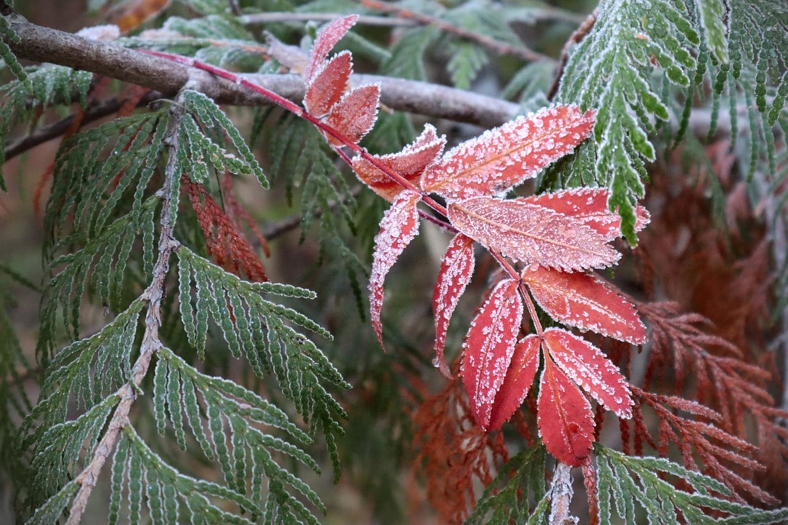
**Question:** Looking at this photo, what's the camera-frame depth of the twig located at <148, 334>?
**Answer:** approximately 6.1 inches

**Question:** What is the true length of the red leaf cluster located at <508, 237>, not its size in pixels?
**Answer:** approximately 4.1 inches

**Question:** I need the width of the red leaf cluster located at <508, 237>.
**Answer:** approximately 2.3 inches

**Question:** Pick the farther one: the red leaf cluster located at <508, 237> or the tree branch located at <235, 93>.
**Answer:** the tree branch

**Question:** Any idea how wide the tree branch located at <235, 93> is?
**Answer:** approximately 0.3 inches

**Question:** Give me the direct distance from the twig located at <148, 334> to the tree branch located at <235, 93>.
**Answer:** approximately 2.7 inches

